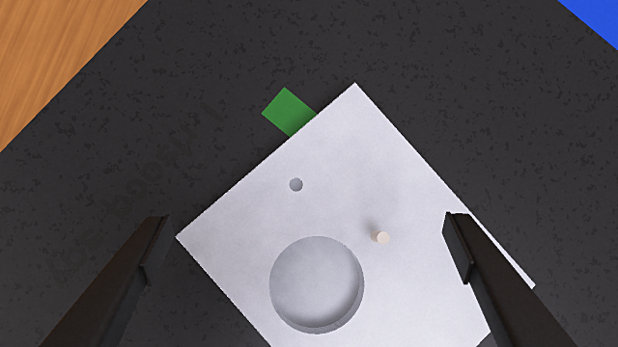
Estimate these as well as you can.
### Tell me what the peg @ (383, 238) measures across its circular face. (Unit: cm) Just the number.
0.6

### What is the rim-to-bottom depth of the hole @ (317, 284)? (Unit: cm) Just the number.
1.1

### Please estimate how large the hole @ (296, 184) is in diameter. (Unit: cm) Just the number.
0.7

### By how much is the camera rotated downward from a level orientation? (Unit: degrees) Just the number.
82

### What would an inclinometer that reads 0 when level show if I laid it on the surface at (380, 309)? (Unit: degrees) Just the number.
0

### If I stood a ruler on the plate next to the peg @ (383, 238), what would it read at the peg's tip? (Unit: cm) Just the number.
1.3

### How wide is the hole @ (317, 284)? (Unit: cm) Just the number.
4.7

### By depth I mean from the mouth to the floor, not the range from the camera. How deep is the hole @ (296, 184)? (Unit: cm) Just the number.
0.4

